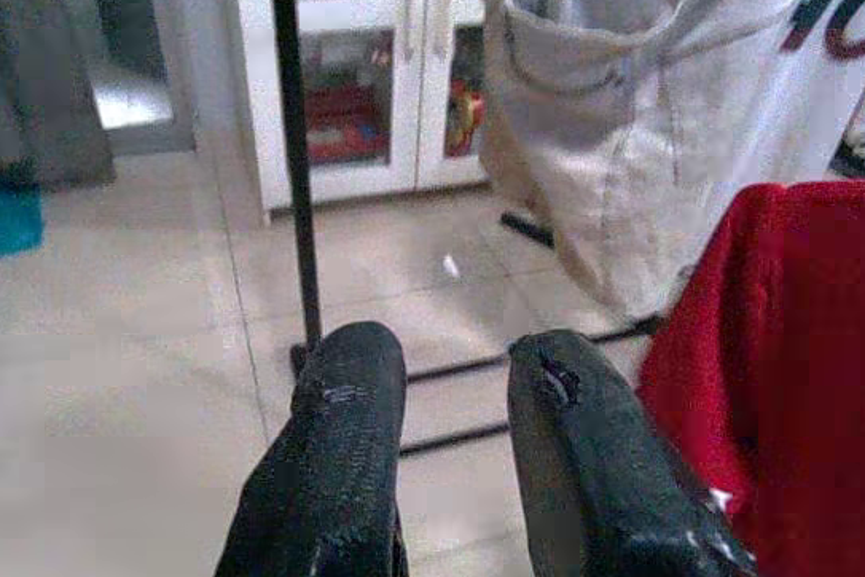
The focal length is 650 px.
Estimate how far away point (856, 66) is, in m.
0.732
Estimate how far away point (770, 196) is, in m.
0.364
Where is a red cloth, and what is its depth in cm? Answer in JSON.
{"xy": [792, 289], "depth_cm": 35.9}
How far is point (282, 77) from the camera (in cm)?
65.1
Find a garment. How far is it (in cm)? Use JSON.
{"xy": [693, 66], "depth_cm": 64.2}
